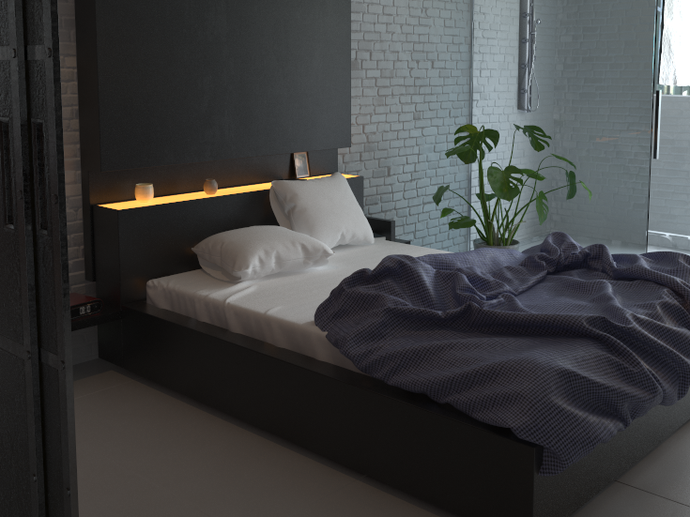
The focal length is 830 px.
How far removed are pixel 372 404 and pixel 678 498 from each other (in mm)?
1047

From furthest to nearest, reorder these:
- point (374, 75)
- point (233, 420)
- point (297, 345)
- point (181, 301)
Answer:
point (374, 75) → point (181, 301) → point (233, 420) → point (297, 345)

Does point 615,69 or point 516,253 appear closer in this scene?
point 516,253

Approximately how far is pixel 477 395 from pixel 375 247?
2.04 m

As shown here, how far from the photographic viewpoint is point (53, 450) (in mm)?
2131

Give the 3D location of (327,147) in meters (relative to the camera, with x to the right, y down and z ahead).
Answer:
(-0.10, -0.65, 4.82)

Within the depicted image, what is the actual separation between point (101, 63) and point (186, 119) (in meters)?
0.53

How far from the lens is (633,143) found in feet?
17.5

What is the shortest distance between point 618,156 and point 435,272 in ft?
8.84

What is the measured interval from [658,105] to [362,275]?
3018 mm

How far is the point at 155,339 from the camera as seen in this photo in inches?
145

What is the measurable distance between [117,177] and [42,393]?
201 centimetres

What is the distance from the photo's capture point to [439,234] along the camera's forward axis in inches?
239

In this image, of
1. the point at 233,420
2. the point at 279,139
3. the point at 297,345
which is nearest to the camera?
the point at 297,345

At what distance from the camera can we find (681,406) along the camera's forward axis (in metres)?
3.24

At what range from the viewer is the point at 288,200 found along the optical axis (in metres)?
4.32

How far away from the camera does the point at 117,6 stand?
3.69 meters

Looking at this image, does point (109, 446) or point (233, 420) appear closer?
point (109, 446)

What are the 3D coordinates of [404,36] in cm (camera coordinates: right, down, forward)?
(40, -150, 546)

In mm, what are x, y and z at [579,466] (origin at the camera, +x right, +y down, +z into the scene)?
(729, 642, 2650)

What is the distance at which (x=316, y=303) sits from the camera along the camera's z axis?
3477mm

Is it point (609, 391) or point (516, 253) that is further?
point (516, 253)

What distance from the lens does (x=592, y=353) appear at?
2640 mm
